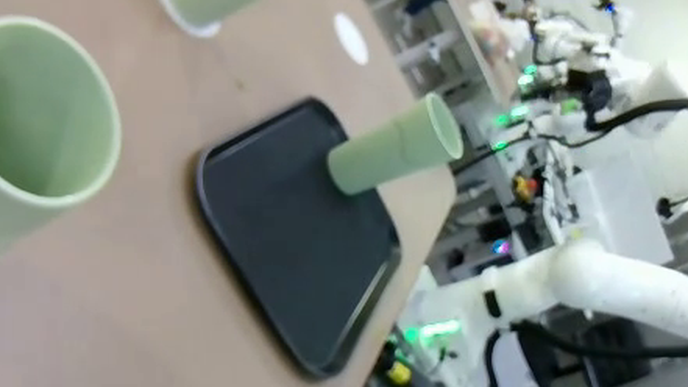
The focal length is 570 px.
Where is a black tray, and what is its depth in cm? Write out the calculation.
Position in the image: (312, 253)
Edges: (249, 129), (359, 334)
Size in the image = √((359 - 249)² + (334 - 129)²) = 233 px
Actual size ≈ 25.9 cm
Distance = focal length · actual size / size in the image = 570 · 25.9 / 233 = 63.4 cm
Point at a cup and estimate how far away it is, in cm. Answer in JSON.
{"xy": [17, 144], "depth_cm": 24.3}
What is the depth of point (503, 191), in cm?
252.3
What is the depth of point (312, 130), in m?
0.73
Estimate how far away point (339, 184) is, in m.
0.74
